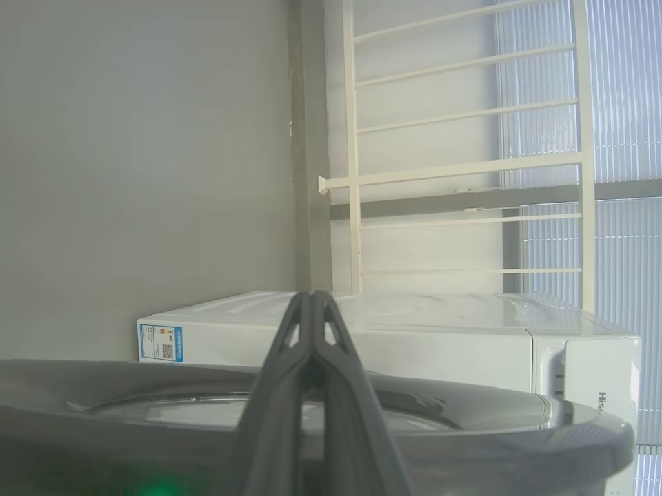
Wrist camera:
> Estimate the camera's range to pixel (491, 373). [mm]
418 mm
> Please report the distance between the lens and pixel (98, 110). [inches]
21.6 in
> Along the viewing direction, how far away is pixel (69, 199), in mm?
508 mm
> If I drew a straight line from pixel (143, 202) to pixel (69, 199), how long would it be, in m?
0.136 m
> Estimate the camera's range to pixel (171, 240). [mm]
696 mm
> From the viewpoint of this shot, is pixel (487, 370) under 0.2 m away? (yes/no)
No
